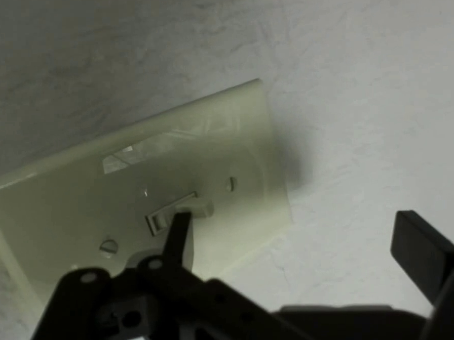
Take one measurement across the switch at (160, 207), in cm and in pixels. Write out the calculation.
Physical size ≈ 12.5 cm
Edge pixels: (5, 267), (279, 163)
Size in the image = √((279 - 5)² + (267 - 163)²) = 293 px
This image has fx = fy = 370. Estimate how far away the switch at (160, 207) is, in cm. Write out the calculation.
Depth = focal length × physical size / size in the image = 370 × 12.5 / 293 = 15.8 cm
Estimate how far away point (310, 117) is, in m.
0.20
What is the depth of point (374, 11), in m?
0.21
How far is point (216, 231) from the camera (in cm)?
17.4
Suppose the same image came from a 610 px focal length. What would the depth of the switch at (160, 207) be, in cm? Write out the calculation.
Depth = focal length × physical size / size in the image = 610 × 12.5 / 293 = 26.0 cm
